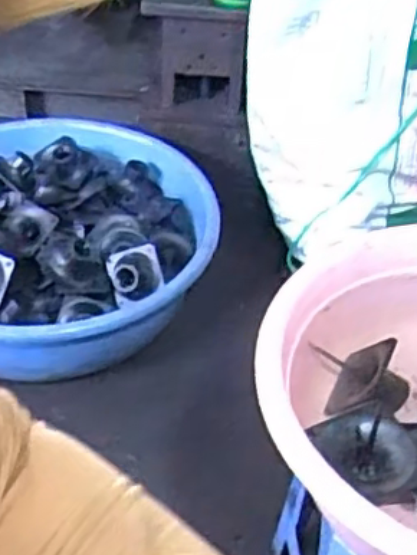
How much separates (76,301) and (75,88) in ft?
2.398

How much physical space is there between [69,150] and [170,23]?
33.1 centimetres

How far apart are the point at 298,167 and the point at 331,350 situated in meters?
0.754

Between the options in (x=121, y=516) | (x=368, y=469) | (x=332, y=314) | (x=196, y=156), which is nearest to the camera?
(x=121, y=516)

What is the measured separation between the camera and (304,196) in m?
1.616

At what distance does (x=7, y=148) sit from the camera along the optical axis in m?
1.692

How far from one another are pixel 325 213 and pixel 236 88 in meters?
0.357

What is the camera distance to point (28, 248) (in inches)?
56.58

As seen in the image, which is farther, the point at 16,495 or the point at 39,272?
the point at 39,272

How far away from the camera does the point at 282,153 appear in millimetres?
1588

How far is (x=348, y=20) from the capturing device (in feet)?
4.416

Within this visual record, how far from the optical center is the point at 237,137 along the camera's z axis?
175.0 centimetres

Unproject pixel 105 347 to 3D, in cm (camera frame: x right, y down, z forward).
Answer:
(-16.9, 11.4, 134.9)

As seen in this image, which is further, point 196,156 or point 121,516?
point 196,156

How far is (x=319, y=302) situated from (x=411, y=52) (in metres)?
0.642

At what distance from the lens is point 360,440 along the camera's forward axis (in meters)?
0.760

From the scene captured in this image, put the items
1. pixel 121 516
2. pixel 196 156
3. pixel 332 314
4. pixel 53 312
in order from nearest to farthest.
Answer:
pixel 121 516
pixel 332 314
pixel 53 312
pixel 196 156

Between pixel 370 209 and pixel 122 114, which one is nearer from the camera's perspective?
pixel 370 209

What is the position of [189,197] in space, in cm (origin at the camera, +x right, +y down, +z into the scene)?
(-3.9, -16.2, 165.7)

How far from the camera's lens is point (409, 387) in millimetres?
868

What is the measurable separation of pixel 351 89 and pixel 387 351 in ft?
2.243

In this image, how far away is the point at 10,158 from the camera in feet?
5.258

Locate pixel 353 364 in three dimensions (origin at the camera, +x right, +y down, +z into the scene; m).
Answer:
(0.153, 0.092, 0.865)
